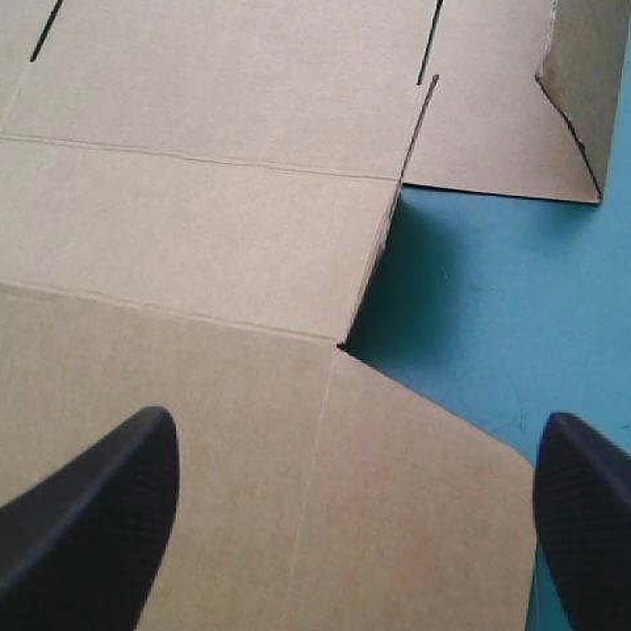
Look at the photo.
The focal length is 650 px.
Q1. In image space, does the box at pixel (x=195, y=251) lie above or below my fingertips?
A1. Above.

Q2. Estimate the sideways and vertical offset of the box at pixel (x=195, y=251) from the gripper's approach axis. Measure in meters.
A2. 0.087m left; 0.037m down.

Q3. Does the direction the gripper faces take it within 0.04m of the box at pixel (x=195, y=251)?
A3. No.

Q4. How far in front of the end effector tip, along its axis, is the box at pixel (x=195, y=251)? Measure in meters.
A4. 0.241m.

